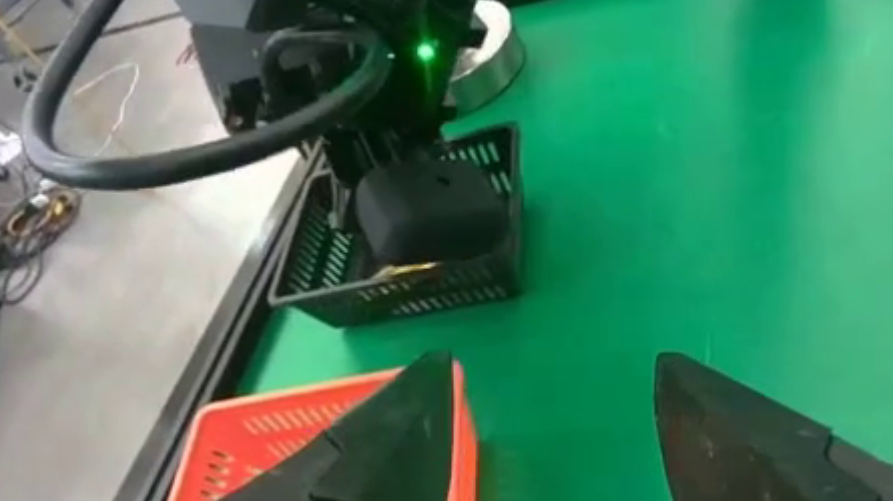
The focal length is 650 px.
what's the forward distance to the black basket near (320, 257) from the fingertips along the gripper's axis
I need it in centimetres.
I'd say 31.4 centimetres.
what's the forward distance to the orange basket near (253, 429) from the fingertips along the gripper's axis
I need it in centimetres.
I'd say 20.2 centimetres.
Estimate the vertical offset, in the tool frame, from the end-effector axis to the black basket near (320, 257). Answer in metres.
It's 0.087 metres down in the gripper's frame.
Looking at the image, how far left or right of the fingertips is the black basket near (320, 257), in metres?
It's 0.130 metres left.
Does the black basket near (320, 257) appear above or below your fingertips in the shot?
The black basket near (320, 257) appears above the fingertips in the shot.
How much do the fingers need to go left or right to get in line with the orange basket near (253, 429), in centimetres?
Something like 14.2 centimetres left.
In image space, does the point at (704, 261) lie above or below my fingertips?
In the image, the point at (704, 261) is above the fingertips.
